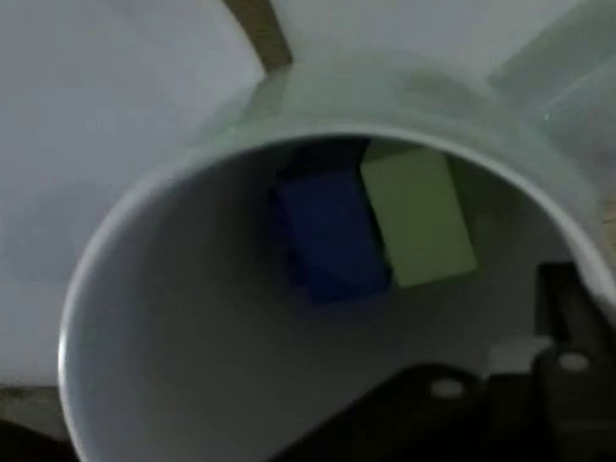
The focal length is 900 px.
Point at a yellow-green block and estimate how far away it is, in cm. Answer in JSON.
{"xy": [421, 218], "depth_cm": 20.6}
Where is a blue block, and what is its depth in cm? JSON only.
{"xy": [333, 237], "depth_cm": 21.0}
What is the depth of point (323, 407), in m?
0.203
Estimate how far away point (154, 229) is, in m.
0.167
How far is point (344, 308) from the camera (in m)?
0.232
